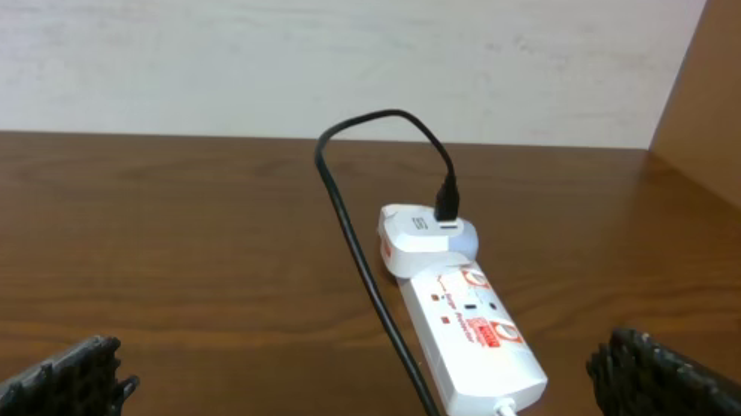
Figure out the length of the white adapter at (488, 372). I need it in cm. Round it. 15
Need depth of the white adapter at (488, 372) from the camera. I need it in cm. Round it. 28
